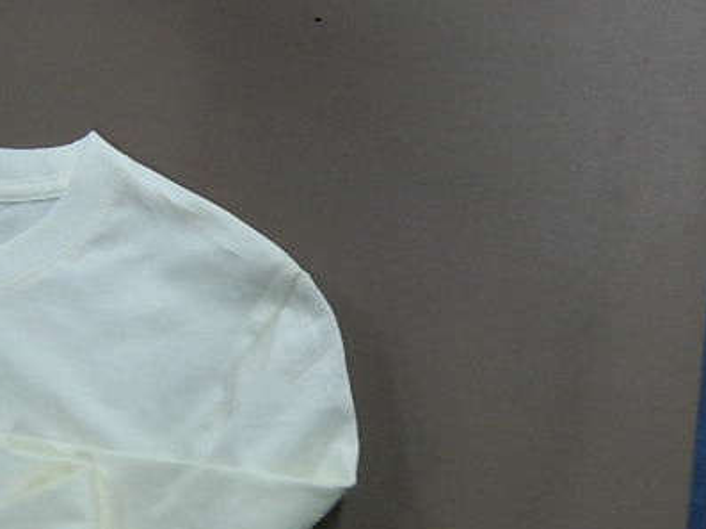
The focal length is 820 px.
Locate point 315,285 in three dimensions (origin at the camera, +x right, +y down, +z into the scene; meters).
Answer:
(-0.018, 0.010, 0.395)

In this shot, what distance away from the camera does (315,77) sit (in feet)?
1.383

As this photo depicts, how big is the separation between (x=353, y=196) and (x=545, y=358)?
0.395ft

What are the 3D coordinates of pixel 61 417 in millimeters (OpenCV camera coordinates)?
(-136, 72, 393)

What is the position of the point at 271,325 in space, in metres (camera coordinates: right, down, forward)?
(-0.038, 0.028, 0.389)

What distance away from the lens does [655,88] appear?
39.9 centimetres

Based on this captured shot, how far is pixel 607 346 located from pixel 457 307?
71 millimetres

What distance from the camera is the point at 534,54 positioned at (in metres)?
0.411

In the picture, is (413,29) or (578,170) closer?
(578,170)

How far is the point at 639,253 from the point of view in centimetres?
38.0

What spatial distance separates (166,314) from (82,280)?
0.046m

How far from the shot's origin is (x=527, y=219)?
1.280 feet

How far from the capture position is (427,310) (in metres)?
0.385

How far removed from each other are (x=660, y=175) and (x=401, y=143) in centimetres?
12.7

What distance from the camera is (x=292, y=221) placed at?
404 millimetres

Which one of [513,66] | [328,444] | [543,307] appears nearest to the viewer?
[328,444]

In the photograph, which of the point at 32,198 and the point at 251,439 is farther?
the point at 32,198

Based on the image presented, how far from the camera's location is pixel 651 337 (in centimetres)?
37.0

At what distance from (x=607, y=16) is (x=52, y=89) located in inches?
11.32

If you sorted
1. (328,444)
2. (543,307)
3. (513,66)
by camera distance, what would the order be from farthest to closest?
(513,66) > (543,307) > (328,444)

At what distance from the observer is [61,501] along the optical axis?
0.383m

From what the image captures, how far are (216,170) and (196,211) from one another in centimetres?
2.3

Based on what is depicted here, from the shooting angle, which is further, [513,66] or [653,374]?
[513,66]
